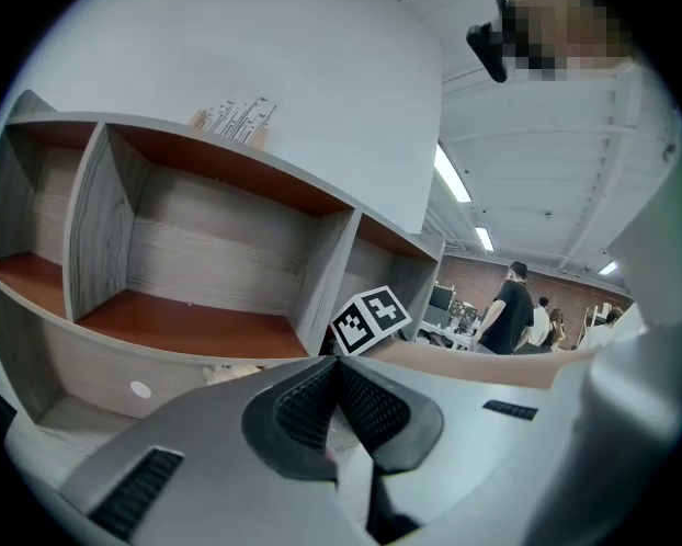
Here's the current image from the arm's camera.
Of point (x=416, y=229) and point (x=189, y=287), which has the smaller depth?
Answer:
point (x=189, y=287)
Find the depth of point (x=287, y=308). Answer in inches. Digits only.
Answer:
12.4
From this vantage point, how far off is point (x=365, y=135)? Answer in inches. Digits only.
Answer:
13.0
